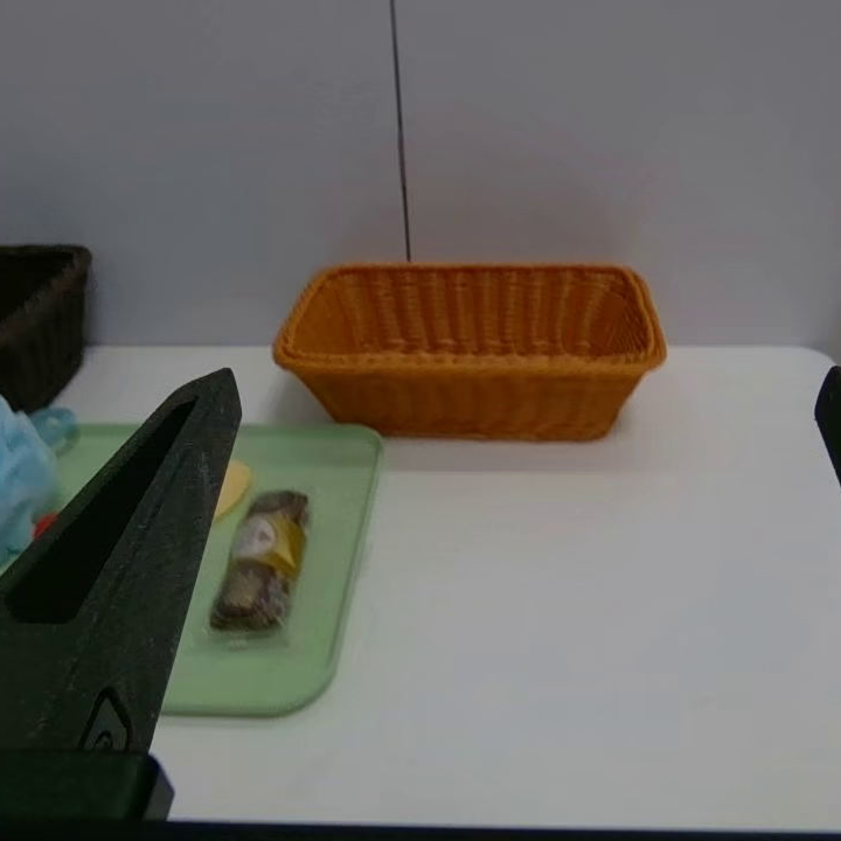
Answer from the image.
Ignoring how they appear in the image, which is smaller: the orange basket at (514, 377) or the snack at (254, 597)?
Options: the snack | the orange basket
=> the snack
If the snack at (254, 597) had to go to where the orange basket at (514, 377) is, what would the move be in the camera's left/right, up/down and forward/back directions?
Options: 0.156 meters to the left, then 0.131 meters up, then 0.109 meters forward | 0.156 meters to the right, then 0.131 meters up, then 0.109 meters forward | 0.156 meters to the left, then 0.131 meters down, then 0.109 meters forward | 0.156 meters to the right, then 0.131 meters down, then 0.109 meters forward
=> 0.156 meters to the right, then 0.131 meters up, then 0.109 meters forward
